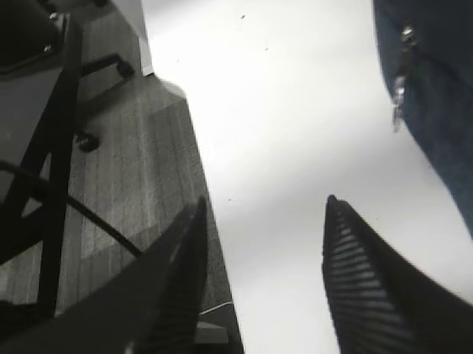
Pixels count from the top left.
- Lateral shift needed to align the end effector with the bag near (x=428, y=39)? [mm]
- Right 61 mm
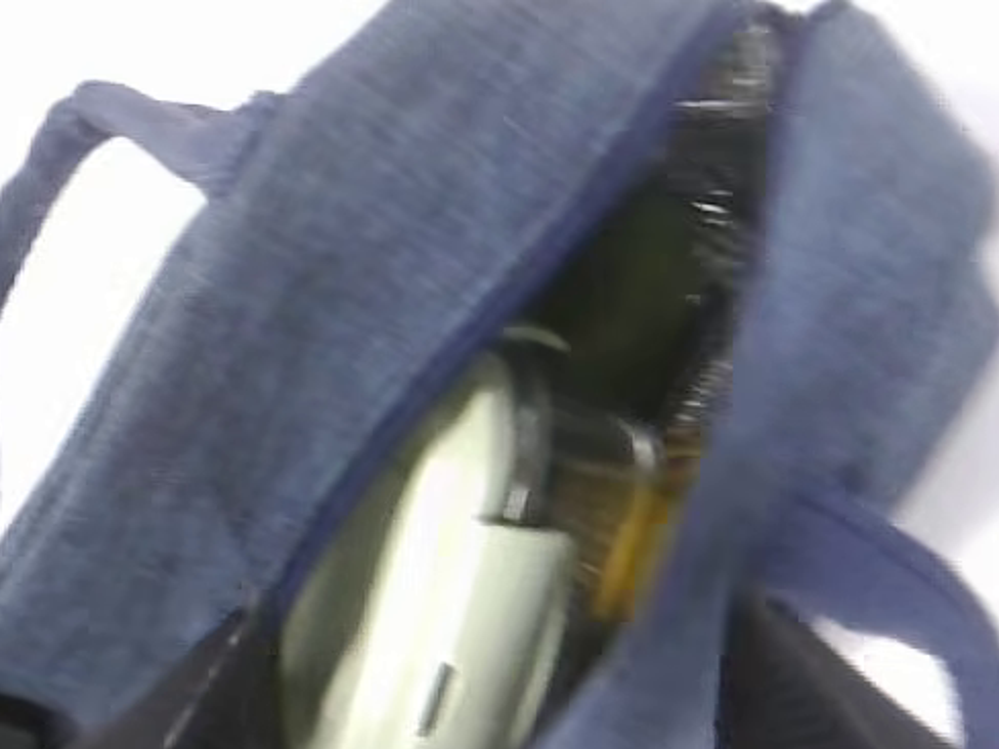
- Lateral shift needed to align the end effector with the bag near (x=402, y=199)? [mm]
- Left 14 mm
